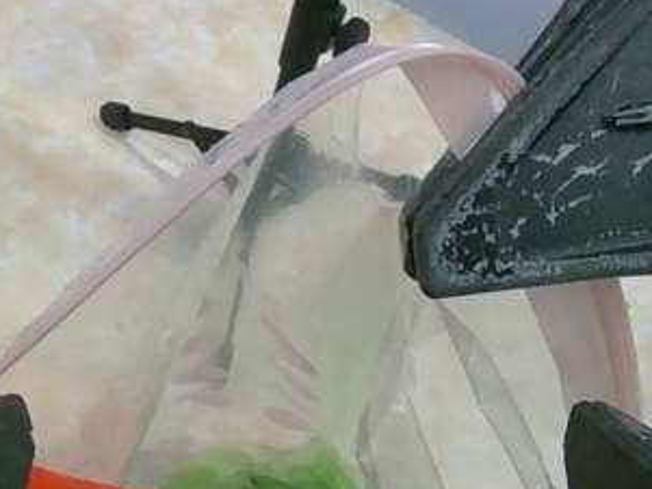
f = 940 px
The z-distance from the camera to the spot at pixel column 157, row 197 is 54.1 cm.
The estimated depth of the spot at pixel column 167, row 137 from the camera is 57.5 cm.
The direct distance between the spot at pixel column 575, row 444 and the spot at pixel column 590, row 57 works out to 5.8 cm.
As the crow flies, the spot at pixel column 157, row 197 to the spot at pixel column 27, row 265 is 8.9 cm.
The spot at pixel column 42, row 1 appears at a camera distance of 62.8 cm.
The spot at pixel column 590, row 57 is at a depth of 13.6 cm.
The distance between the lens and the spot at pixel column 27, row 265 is 48.7 cm.
